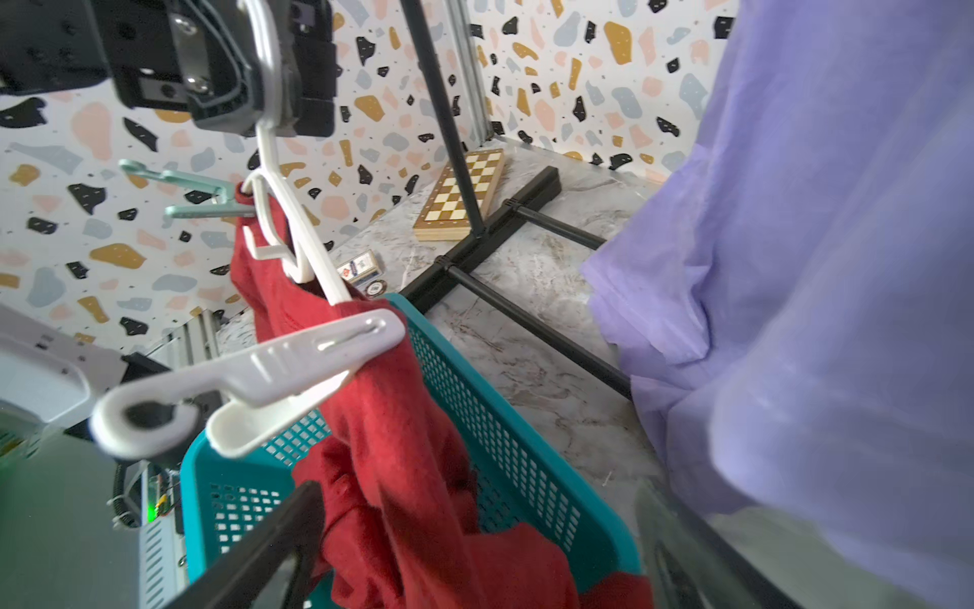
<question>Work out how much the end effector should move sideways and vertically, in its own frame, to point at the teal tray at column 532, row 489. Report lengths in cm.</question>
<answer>4.4 cm to the right, 17.9 cm down</answer>
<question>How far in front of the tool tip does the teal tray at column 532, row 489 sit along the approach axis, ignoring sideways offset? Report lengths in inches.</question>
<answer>about 5.3 in</answer>
